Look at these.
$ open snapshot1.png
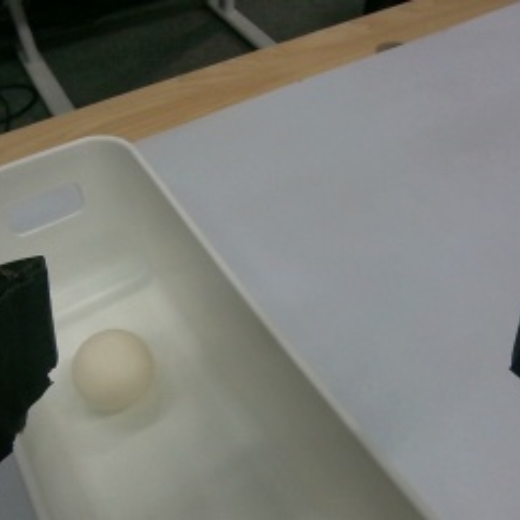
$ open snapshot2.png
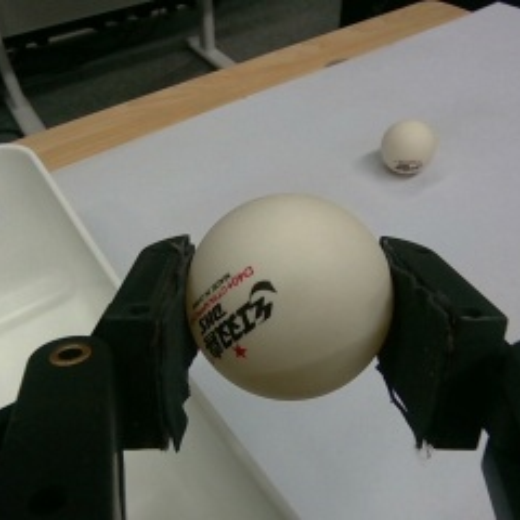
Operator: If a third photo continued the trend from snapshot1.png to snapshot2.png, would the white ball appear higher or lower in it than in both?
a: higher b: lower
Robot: a
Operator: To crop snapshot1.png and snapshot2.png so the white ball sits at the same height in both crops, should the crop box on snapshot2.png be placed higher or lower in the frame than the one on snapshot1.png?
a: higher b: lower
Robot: a
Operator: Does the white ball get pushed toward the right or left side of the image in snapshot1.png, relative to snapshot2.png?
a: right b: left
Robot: b
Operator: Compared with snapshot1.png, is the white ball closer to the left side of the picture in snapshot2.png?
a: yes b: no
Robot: b
